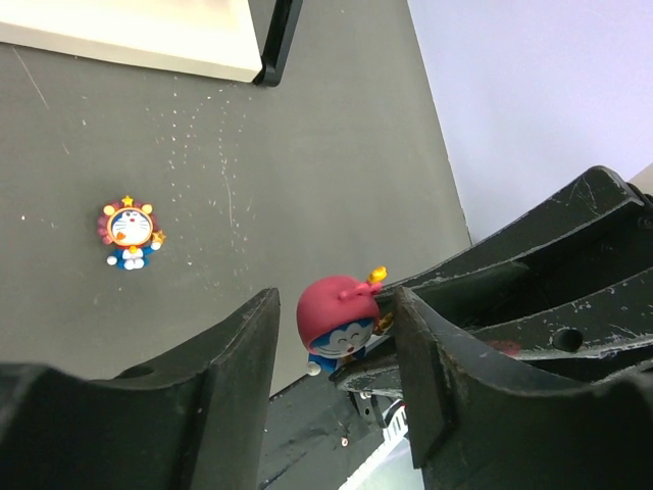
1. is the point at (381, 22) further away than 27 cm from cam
Yes
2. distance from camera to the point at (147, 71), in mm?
316 mm
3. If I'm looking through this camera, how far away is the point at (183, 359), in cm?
8.2 cm
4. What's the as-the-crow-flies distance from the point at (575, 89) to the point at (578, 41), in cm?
6.0 cm
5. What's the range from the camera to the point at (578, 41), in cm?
52.0 cm
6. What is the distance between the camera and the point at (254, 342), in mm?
106 mm
